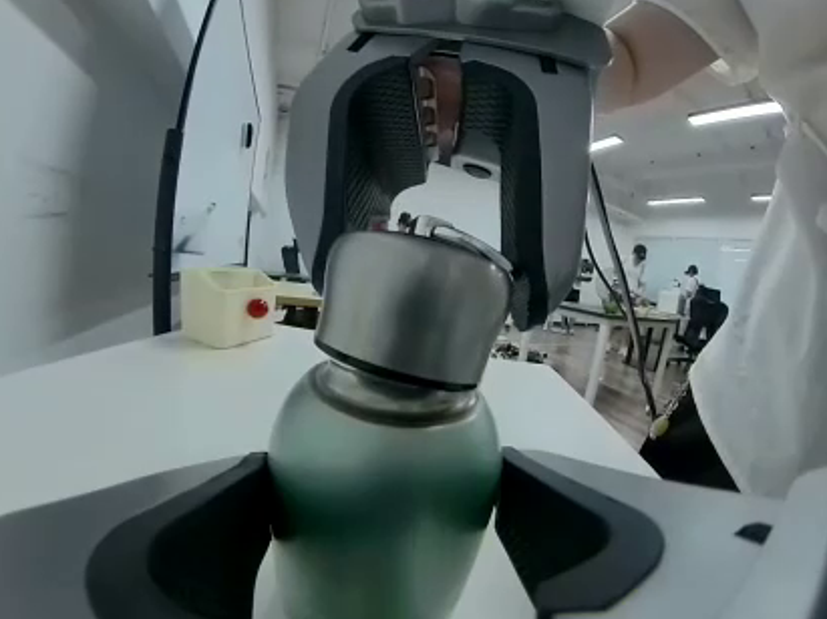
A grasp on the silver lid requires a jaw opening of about 0.048 m.
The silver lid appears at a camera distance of 0.070 m.
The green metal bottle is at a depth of 0.071 m.
